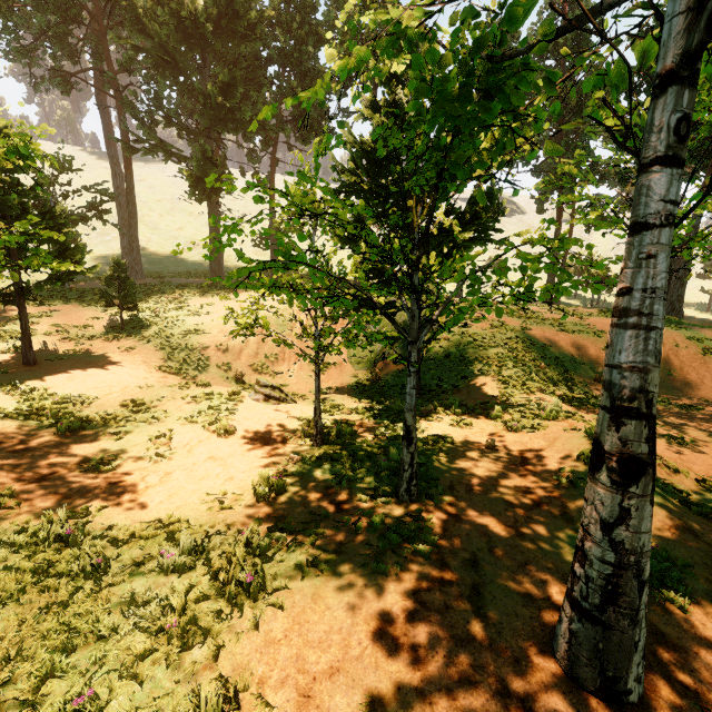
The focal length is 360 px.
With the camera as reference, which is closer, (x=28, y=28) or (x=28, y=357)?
(x=28, y=357)

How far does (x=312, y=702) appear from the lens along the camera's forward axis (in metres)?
3.53

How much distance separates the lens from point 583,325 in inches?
842

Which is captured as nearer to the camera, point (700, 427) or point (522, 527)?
point (522, 527)

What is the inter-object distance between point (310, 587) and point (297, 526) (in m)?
1.49

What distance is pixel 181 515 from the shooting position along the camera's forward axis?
260 inches

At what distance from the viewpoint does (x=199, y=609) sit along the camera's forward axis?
14.8 ft

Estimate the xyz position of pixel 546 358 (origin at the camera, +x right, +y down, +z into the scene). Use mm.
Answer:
(9639, 141, 17984)

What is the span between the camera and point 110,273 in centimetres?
1828

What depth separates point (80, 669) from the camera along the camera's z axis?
3.77 meters

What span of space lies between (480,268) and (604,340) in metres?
18.2

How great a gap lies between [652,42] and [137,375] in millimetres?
15972

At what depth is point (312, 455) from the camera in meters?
9.11

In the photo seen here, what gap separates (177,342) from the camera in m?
17.4

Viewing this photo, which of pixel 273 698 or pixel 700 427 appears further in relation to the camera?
pixel 700 427

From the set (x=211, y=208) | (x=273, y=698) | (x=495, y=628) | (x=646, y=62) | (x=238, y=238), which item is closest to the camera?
(x=646, y=62)

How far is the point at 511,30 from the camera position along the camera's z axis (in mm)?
3520

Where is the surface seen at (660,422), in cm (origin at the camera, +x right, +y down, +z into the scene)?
(1115, 243, 1305)

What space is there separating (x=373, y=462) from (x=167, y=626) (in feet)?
17.6

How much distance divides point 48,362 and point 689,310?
76330mm

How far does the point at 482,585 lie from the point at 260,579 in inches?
122

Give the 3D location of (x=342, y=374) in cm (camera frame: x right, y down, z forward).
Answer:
(-71, 94, 1827)

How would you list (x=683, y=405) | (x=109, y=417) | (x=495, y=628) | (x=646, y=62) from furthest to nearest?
1. (x=683, y=405)
2. (x=109, y=417)
3. (x=495, y=628)
4. (x=646, y=62)
